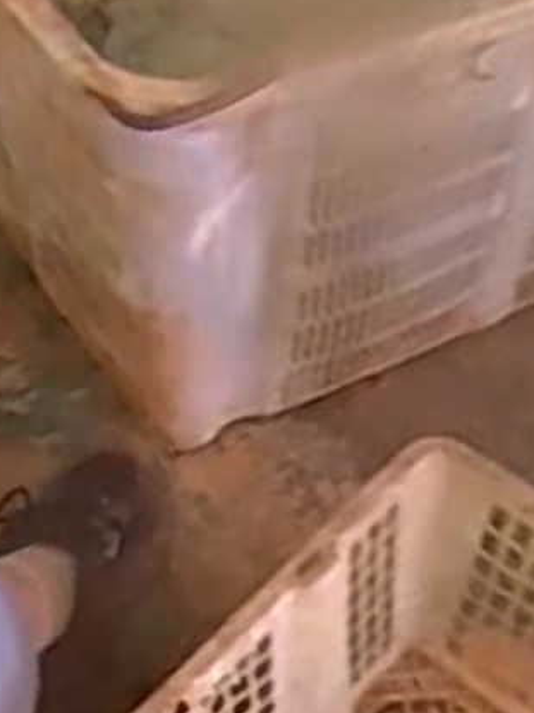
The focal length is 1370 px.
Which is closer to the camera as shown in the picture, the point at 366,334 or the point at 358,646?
the point at 358,646

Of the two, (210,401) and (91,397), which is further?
(91,397)

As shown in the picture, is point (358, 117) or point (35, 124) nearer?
point (358, 117)

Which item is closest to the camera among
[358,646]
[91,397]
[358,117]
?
[358,646]

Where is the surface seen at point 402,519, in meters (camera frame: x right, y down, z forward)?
(0.073, 0.087, 0.732)

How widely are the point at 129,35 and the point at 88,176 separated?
17.1cm

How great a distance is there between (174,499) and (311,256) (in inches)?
8.14

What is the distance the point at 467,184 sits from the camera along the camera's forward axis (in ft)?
3.172

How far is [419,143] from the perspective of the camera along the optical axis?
0.905 meters

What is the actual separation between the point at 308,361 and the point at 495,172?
196 millimetres

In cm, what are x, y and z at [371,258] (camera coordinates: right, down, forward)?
(7.5, -7.0, 97.0)

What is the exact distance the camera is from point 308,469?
41.50 inches

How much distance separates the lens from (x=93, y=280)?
0.987 m

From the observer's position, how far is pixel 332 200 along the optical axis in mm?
902

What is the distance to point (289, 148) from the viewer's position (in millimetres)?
845

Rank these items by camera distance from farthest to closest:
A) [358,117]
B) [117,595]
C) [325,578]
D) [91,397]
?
[91,397], [117,595], [358,117], [325,578]

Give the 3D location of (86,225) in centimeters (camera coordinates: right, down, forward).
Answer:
(-12.3, -8.9, 94.0)

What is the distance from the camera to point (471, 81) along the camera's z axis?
884 millimetres

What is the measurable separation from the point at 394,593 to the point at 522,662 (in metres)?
0.096

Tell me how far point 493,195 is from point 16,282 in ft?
1.420

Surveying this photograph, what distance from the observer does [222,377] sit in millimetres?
993

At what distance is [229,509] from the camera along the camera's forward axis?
1039 millimetres

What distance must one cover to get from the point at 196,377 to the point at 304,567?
331mm
